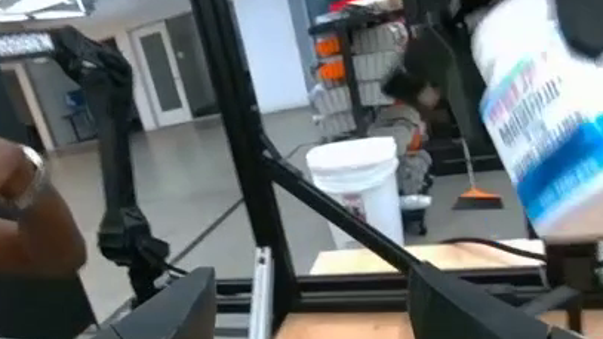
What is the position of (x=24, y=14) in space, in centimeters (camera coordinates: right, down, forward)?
(-267.7, -150.0, 449.0)

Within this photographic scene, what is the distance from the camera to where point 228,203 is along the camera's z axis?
378.6 cm

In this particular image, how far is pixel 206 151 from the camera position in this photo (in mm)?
5169

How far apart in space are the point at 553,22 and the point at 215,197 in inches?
154.50

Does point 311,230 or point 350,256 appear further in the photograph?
point 311,230

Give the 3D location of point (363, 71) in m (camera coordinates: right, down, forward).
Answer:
(0.315, -0.506, 2.573)

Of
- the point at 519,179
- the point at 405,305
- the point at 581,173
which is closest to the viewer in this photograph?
the point at 581,173

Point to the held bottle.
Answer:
[596,102]

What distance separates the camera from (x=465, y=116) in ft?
0.68

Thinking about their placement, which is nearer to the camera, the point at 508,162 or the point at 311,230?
the point at 508,162

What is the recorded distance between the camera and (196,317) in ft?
0.27

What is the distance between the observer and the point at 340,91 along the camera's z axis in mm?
2629

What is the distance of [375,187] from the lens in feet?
7.70

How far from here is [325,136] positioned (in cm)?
280.5

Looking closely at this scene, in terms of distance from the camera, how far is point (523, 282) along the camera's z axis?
60.1 centimetres

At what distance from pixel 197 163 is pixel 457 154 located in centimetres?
266.9

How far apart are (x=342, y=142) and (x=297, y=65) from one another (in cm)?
273.8

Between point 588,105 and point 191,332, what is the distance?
0.449ft
